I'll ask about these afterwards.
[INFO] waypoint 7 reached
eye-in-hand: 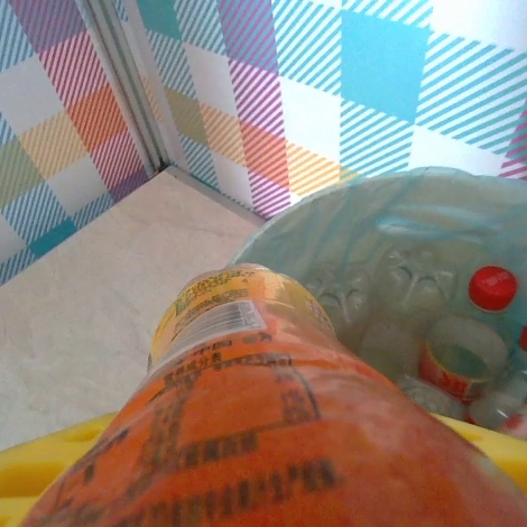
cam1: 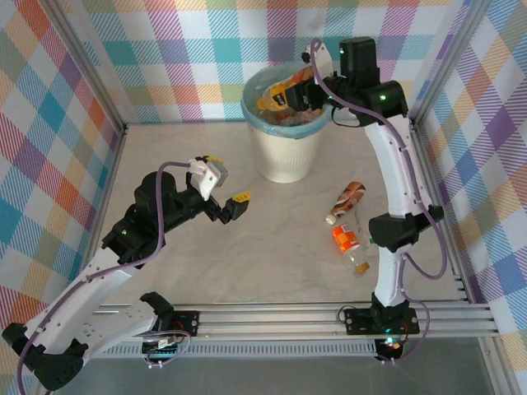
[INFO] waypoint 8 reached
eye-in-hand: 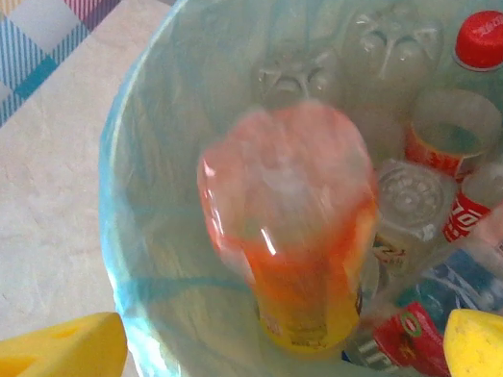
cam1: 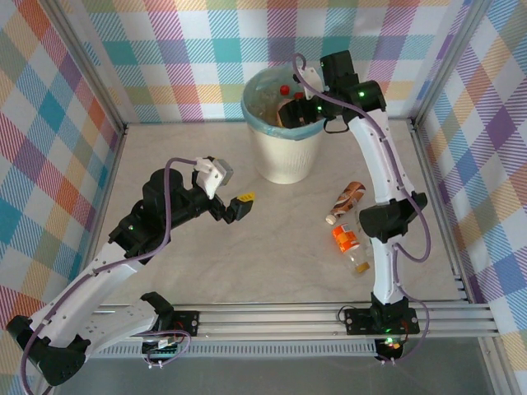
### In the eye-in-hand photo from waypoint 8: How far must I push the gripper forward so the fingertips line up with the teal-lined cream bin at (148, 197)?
Approximately 0.08 meters.

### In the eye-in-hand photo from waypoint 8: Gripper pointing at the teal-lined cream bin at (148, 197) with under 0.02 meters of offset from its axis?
No

